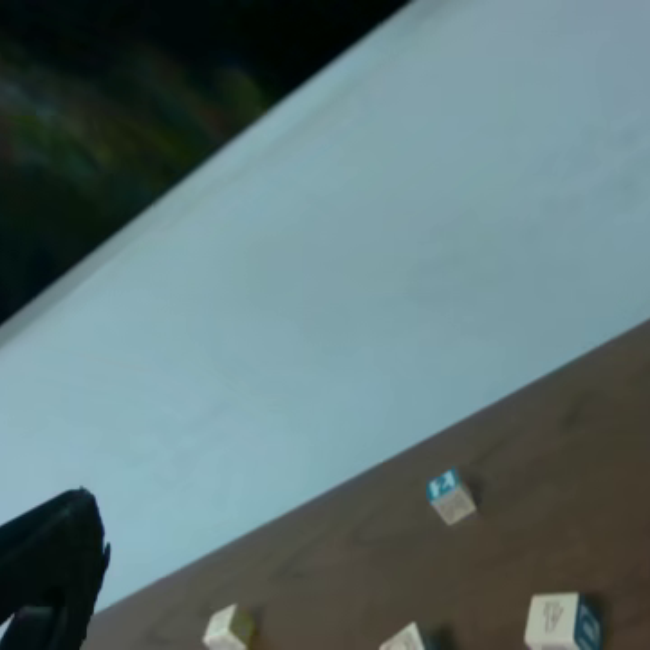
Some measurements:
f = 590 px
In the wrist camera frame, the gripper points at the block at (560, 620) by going down.
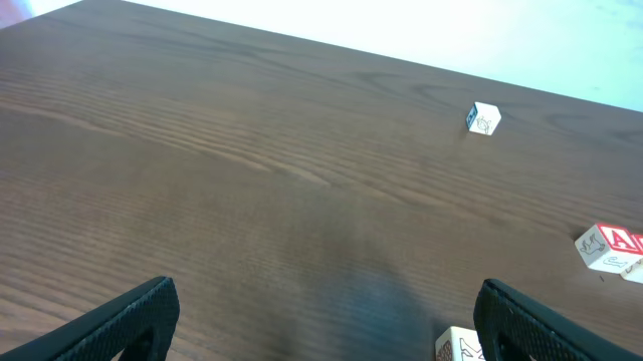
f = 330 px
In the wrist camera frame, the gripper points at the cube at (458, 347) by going down.
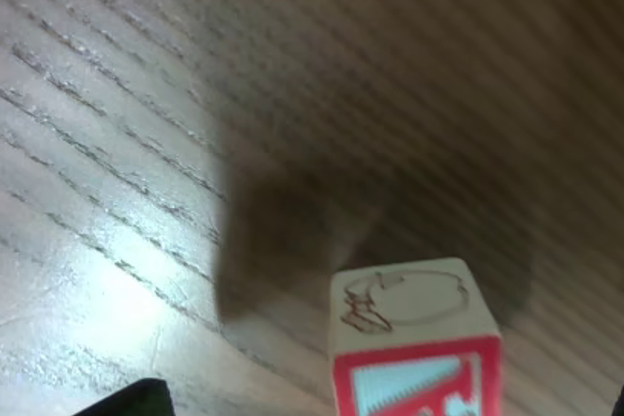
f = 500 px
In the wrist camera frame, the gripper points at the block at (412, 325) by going up.
